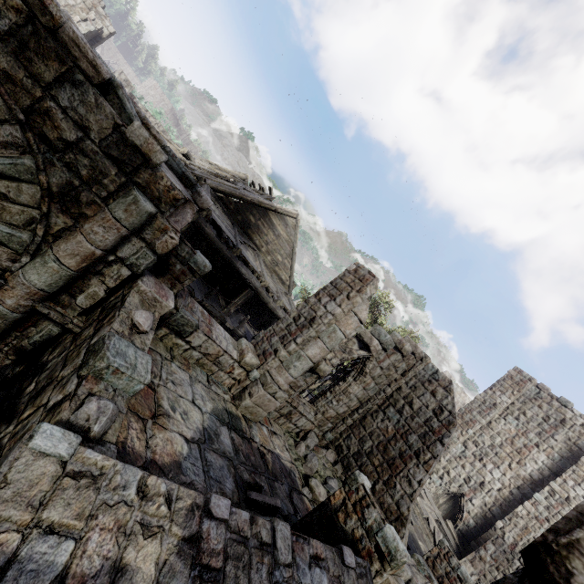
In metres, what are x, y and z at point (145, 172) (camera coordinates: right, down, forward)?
(-2.17, -1.76, 4.32)

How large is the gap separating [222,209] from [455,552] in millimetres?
20306

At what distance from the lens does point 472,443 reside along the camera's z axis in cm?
1761

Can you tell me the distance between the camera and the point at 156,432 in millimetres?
4762

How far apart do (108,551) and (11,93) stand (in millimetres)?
4852

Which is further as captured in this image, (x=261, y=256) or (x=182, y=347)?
(x=261, y=256)

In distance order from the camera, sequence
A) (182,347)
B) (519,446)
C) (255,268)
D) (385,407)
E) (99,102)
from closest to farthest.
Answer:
(99,102)
(182,347)
(385,407)
(255,268)
(519,446)

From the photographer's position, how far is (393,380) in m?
11.8

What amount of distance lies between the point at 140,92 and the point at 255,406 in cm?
7791

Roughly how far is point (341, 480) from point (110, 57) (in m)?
78.8

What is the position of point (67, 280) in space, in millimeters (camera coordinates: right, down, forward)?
(-3403, -173, 4418)

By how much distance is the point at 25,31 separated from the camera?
3.26m

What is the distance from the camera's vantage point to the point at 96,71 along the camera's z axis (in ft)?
11.8

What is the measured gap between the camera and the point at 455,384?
33.5 meters

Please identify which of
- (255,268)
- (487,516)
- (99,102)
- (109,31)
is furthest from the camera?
(109,31)

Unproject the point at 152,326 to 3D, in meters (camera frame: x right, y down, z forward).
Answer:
(-2.43, 0.60, 5.10)

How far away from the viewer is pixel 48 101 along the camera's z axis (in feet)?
11.8

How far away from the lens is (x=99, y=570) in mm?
2061

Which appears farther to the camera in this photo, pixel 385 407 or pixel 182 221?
pixel 385 407

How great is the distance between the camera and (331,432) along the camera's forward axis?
1166cm

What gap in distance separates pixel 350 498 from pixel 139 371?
4.22m

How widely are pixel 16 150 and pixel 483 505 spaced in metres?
22.5

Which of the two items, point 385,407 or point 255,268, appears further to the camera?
point 255,268
